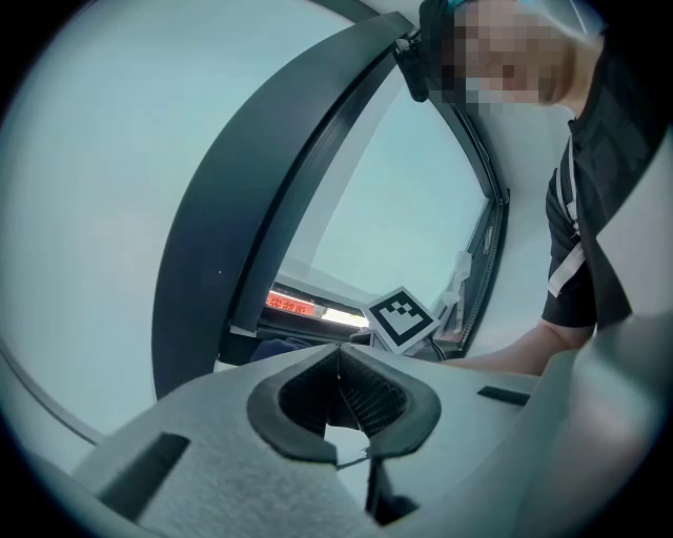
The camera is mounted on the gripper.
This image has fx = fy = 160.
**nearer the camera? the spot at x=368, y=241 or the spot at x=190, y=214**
The spot at x=190, y=214

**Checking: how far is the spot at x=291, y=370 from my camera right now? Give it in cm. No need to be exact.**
Approximately 7 centimeters

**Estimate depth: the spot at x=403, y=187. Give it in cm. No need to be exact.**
Approximately 43 centimeters

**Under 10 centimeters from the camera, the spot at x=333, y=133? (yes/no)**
No

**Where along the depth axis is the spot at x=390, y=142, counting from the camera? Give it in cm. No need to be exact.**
Approximately 37 centimeters

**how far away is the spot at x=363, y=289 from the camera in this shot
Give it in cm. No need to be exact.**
Approximately 49 centimeters

